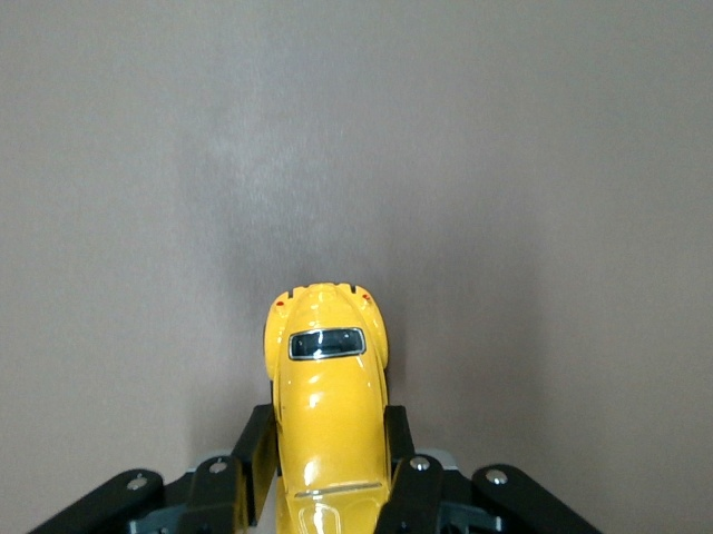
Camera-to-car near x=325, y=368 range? 5.7 inches
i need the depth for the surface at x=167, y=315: 6.9 inches
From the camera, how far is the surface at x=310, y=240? 7.0 inches
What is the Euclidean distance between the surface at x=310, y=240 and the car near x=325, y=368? 2.2 inches
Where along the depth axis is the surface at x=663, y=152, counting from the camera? 7.2 inches
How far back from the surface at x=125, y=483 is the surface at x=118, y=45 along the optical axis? 2.8 inches
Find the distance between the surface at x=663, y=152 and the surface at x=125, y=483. 9.0 inches
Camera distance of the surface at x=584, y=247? 7.1 inches
